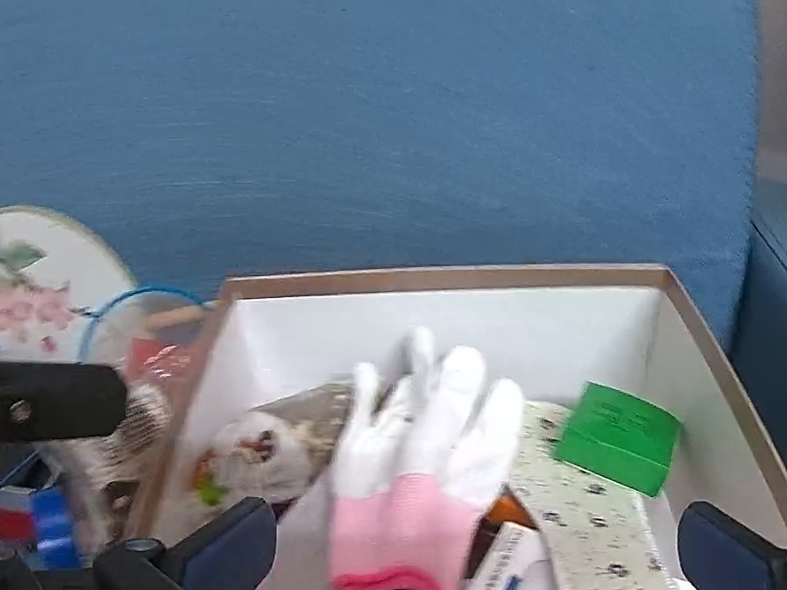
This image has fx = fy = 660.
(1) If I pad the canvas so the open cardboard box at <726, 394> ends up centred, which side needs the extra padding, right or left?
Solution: right
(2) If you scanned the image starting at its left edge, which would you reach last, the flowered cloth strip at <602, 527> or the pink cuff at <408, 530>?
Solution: the flowered cloth strip
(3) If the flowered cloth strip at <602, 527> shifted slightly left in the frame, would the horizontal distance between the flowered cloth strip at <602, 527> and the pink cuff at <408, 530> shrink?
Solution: yes
